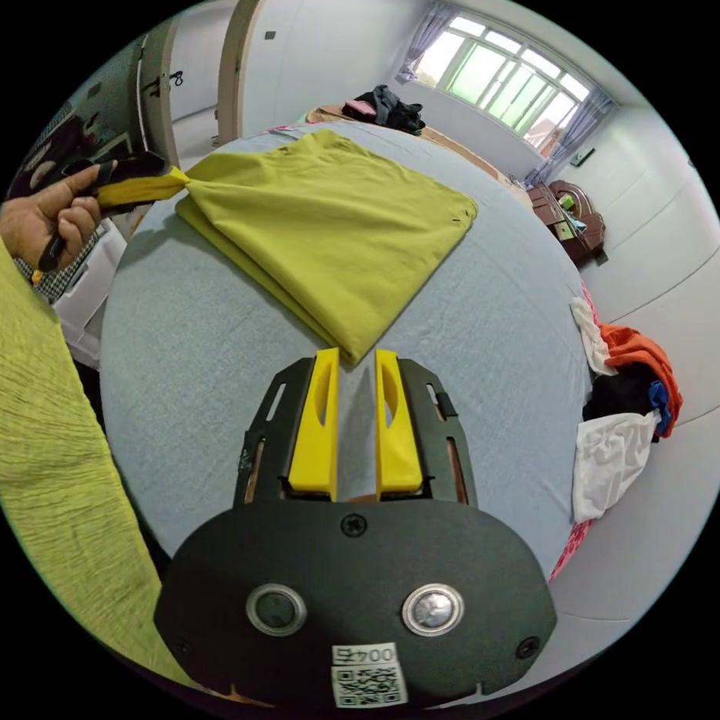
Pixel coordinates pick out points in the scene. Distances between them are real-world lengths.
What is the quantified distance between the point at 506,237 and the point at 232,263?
73.9 centimetres

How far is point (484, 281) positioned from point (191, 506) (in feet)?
2.032

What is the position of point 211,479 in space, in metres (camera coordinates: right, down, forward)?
(-0.166, 0.134, 0.187)

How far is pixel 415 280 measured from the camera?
324 mm

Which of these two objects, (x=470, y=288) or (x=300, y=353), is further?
(x=470, y=288)

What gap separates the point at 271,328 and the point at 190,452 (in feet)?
0.592

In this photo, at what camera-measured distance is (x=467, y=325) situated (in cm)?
35.0

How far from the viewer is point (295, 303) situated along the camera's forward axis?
0.269m

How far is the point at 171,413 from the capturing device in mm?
191

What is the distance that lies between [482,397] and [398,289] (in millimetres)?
217

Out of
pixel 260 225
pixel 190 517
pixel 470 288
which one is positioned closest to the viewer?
pixel 190 517

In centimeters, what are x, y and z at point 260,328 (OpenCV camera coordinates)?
(-12.5, -4.0, 25.2)

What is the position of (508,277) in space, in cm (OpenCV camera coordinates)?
(37.5, -20.6, 45.0)

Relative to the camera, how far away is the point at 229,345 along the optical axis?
0.772 feet

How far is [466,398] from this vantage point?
1.001ft

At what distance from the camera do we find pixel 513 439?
0.314 meters

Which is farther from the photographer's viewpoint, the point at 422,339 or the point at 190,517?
the point at 422,339

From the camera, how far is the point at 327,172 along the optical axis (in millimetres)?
351

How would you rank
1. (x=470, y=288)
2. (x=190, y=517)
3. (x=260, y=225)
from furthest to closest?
1. (x=470, y=288)
2. (x=260, y=225)
3. (x=190, y=517)

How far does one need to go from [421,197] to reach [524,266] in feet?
1.221

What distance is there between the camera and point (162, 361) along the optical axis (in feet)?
0.664

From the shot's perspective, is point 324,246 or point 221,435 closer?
point 221,435

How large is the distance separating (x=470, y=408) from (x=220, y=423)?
1.118 feet
